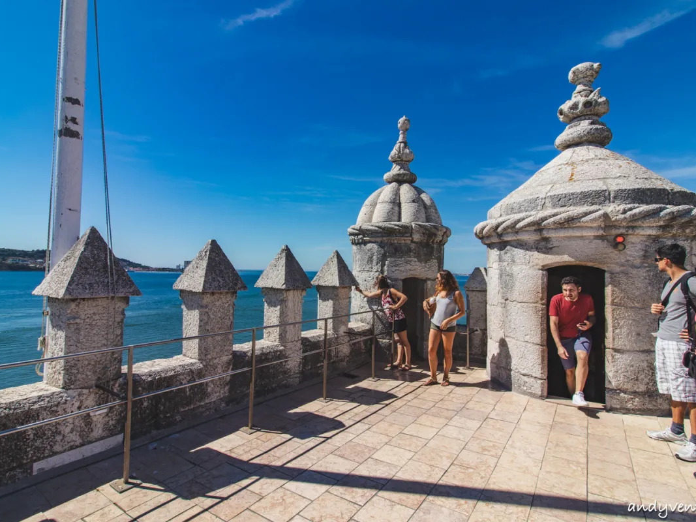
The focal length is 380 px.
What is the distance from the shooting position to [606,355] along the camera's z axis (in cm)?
468

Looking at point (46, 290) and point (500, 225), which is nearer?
point (46, 290)

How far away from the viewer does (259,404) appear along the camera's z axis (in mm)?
4694

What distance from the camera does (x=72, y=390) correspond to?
10.6 ft

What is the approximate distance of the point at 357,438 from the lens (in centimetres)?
378

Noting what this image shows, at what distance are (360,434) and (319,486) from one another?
101cm

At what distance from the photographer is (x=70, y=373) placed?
3.21 meters

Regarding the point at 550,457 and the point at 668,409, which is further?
the point at 668,409

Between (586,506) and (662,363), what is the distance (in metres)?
1.84

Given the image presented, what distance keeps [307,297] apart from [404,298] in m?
56.0

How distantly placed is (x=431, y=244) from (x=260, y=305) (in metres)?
42.1

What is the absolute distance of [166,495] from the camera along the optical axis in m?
2.77

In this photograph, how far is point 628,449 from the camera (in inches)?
144

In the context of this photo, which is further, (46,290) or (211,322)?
(211,322)

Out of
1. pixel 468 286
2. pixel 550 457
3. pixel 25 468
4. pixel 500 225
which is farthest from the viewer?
pixel 468 286

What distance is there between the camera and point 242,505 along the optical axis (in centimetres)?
267

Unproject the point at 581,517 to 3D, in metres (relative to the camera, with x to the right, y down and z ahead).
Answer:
(1.60, 1.76, 2.61)

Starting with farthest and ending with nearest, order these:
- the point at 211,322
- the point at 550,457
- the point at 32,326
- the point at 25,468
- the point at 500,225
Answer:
the point at 32,326 → the point at 500,225 → the point at 211,322 → the point at 550,457 → the point at 25,468

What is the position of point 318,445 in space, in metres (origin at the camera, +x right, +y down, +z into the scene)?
(-0.28, 1.76, 3.61)

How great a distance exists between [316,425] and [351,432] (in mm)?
426

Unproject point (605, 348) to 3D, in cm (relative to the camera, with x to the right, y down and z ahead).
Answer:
(318, 108, 472)

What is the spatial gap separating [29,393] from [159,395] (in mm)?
1070

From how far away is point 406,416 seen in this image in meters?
4.41
